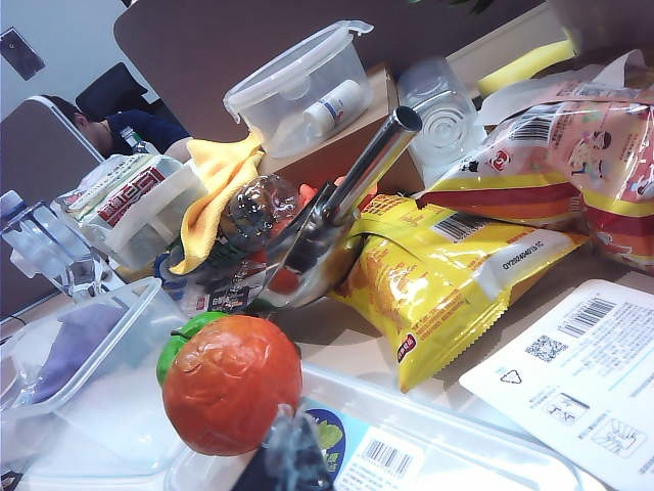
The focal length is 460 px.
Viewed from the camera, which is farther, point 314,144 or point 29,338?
point 29,338

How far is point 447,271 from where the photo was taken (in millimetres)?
269

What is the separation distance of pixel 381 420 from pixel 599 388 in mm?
101

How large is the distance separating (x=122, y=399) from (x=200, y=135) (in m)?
0.528

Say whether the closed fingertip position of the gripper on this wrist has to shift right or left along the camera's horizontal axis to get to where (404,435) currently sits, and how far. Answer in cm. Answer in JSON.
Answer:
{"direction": "right", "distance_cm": 4.3}

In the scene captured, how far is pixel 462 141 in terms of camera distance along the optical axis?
18.90 inches

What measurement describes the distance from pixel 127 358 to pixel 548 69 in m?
0.424

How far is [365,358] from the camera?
0.333 meters

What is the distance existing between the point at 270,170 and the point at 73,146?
0.542 metres

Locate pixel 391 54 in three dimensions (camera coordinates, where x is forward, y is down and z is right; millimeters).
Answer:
(653, -265, 82)

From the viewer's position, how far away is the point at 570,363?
215 mm

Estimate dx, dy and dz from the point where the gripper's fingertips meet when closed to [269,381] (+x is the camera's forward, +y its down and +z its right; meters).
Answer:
(0.148, 0.034, -0.024)

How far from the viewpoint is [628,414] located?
0.603 ft

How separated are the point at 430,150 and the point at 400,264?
0.773 ft

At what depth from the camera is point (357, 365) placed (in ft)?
1.090

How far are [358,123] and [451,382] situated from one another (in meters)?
0.292

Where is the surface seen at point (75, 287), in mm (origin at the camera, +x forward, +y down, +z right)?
(585, 55, -323)

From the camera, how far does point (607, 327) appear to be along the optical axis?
0.738ft

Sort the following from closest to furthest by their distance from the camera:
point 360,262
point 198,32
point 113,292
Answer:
point 360,262 → point 113,292 → point 198,32

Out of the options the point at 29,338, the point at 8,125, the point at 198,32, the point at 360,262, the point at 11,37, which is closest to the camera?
the point at 360,262

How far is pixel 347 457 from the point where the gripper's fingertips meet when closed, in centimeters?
15.4

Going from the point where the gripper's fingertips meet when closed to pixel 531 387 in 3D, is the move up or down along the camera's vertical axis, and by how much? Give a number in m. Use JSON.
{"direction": "down", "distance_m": 0.027}

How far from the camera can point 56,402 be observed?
0.323 meters

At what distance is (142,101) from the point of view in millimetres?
2011

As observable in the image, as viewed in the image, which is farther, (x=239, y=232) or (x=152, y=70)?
(x=152, y=70)

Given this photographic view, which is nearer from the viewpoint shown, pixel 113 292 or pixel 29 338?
pixel 113 292

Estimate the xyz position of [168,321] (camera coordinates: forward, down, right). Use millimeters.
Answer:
(411, 68, -145)
